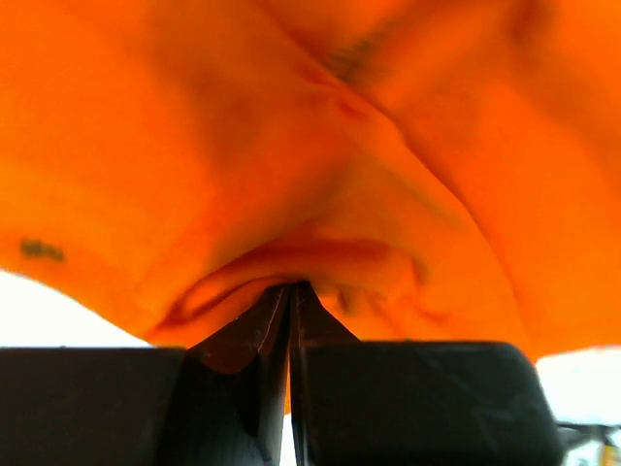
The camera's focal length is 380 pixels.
**quick q: pixel (585, 194) under 30 cm from the cam? (Y/N)**
Y

**quick q: pixel (189, 223) under 28 cm from the cam? (Y/N)**
Y

**quick q: pixel (246, 346) under 10 cm from the cam? (Y/N)**
Y

